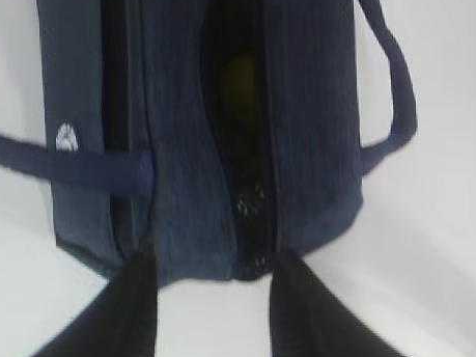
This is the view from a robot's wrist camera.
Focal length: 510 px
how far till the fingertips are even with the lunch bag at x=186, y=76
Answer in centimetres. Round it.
12 centimetres
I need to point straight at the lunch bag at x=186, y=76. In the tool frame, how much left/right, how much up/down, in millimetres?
left: 12 millimetres, up: 28 millimetres
